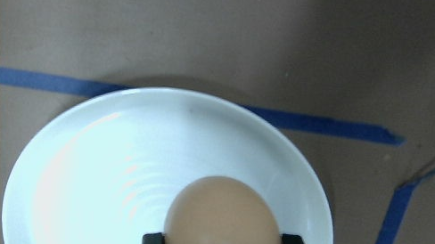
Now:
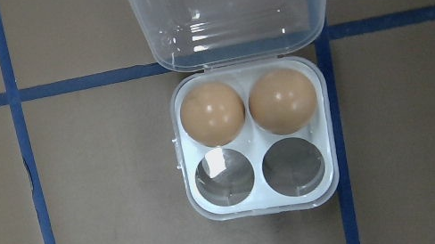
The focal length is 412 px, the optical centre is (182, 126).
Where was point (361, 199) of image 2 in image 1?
out of view
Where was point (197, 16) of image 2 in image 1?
out of view
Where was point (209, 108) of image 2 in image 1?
out of view
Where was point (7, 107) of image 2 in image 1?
out of view
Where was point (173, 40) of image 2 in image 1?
out of view
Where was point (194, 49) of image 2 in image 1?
out of view
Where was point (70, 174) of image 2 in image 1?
out of view
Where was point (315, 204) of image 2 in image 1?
out of view
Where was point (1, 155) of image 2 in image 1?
out of view
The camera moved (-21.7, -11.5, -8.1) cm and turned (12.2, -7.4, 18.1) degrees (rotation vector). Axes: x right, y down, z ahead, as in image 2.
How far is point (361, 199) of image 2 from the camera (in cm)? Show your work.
In image 1: out of view, so can't triangulate
Estimated depth ≈ 30.1 cm
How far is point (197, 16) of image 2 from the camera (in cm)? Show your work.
In image 1: out of view, so can't triangulate
Estimated depth ≈ 29.6 cm
